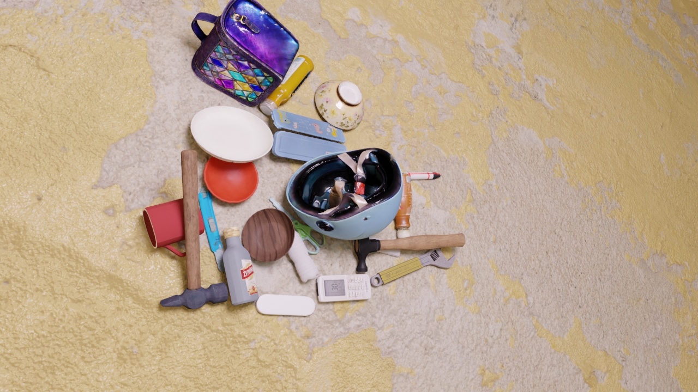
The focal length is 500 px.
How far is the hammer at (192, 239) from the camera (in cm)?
97.9
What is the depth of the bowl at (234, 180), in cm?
111.8
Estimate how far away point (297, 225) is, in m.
1.157
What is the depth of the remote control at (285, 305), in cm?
110.7
